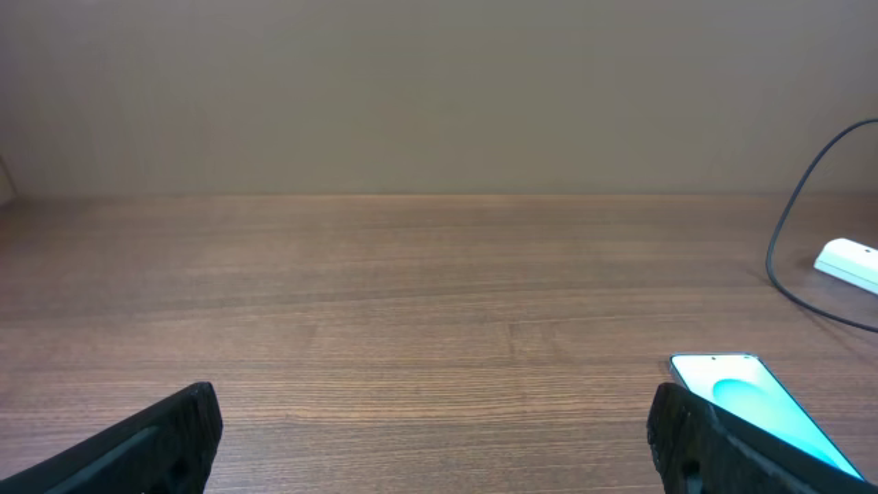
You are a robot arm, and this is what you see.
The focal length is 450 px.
how far sideways is the phone at (730,378) from the tool tip
Right by 8.4 in
I'd like the distance from the camera to the phone at (730,378).
12.8 in
